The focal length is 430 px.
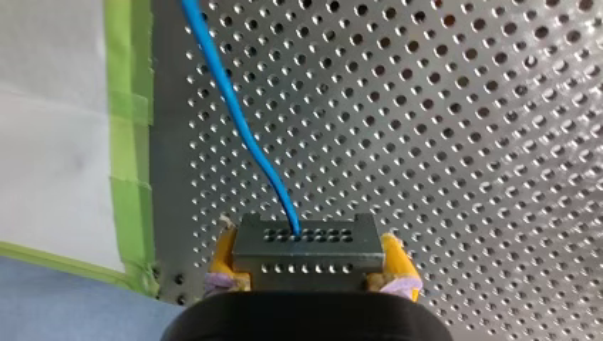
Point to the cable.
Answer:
(238, 124)

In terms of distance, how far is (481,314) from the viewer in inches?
15.61

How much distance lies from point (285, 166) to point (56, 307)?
17.52 inches

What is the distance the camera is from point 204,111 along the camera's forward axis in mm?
365

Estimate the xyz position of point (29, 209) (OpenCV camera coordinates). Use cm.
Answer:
(-30.3, 3.0, 47.6)

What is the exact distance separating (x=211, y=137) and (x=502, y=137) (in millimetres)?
236

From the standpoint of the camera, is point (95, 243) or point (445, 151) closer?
point (445, 151)

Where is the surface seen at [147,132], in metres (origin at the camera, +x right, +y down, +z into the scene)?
(-0.141, -0.045, 0.388)

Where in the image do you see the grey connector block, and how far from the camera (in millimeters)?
(305, 246), 124 millimeters

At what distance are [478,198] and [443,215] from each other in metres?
0.031

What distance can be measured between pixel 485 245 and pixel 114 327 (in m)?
0.510

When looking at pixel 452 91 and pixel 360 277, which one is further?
pixel 452 91

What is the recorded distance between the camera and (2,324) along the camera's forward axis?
1.970ft

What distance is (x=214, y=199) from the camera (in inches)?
15.92

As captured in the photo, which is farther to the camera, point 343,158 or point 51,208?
point 51,208

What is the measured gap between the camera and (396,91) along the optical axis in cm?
32.0

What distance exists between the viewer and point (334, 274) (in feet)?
0.405

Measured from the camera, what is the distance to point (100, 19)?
350 mm

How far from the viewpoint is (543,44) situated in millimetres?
285
